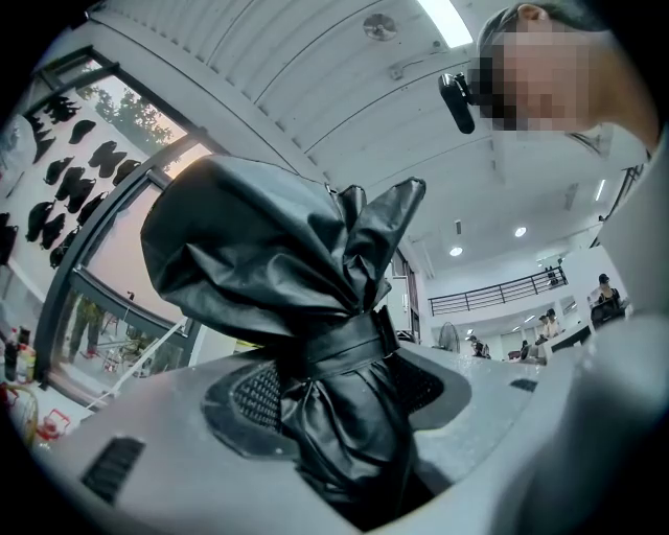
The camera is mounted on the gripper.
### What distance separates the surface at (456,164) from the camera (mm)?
1257 millimetres

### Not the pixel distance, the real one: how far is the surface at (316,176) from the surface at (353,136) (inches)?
22.3 inches

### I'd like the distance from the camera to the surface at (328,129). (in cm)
121.7 centimetres

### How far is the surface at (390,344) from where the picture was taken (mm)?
88 millimetres

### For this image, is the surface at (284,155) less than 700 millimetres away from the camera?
No

